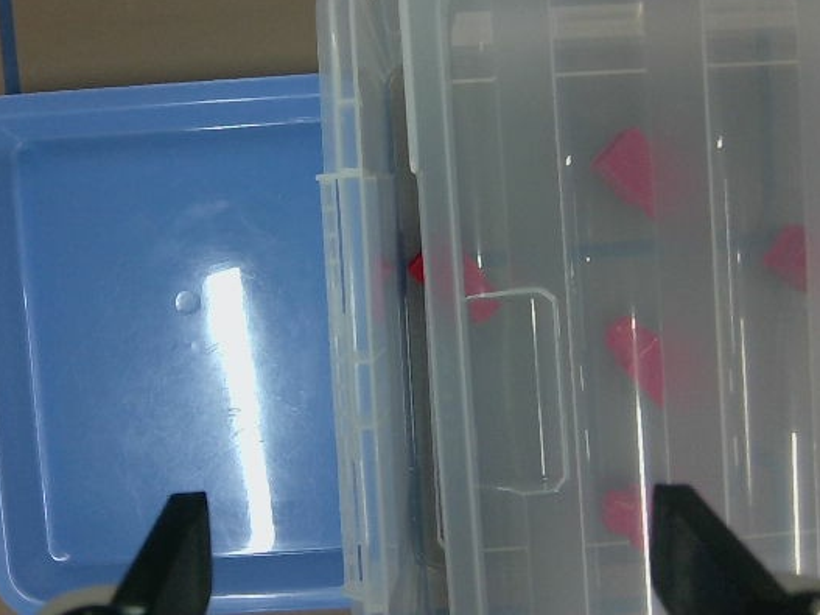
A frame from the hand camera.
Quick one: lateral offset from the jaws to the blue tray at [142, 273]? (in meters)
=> Left: 0.163 meters.
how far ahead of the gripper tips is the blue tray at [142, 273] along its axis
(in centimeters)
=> 31.2 centimeters.
